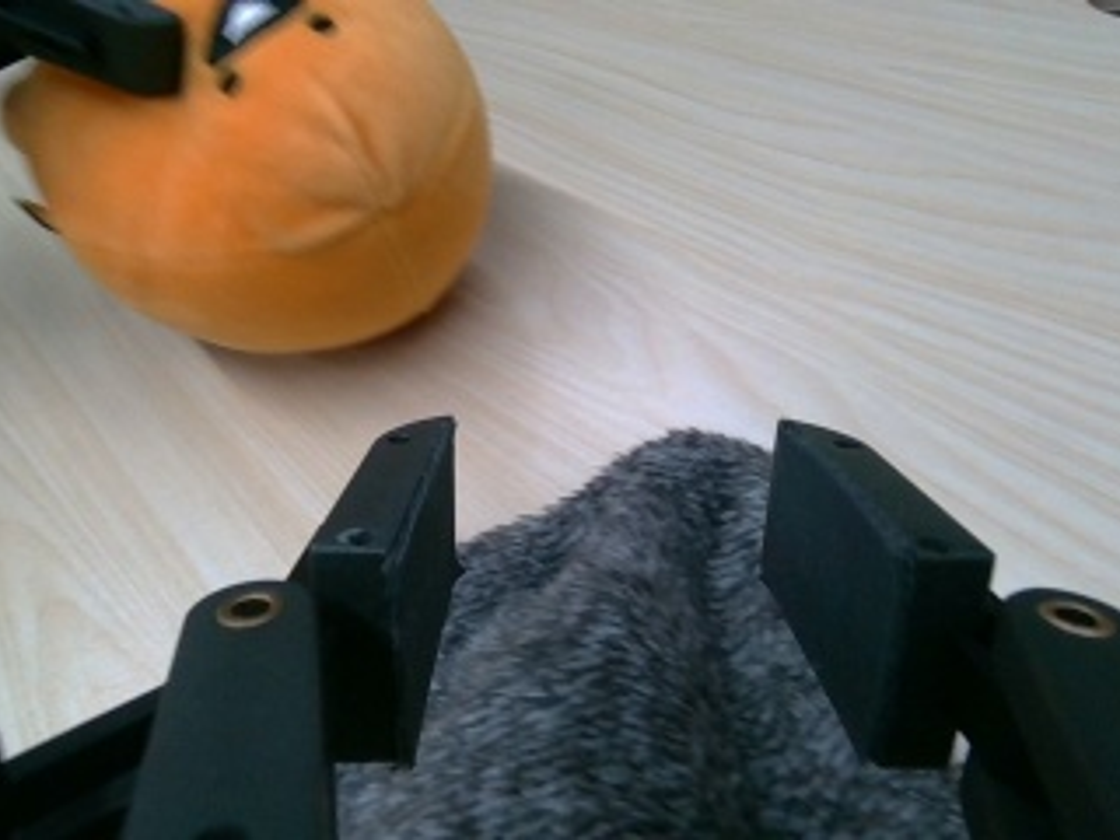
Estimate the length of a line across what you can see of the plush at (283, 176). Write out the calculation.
Real span ≈ 12.4 cm
Edge pixels: (33, 176), (488, 176)
Apparent span = 488 - 33 = 455 px
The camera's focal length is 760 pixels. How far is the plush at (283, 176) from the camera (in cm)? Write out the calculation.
Depth = focal length * real span / apparent span = 760 * 12.4 / 455 = 20.7 cm
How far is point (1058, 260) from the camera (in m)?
0.224
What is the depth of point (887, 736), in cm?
7.5
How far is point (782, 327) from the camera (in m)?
0.227
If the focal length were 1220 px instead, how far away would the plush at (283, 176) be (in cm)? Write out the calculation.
Depth = focal length * real span / apparent span = 1220 * 12.4 / 455 = 33.2 cm
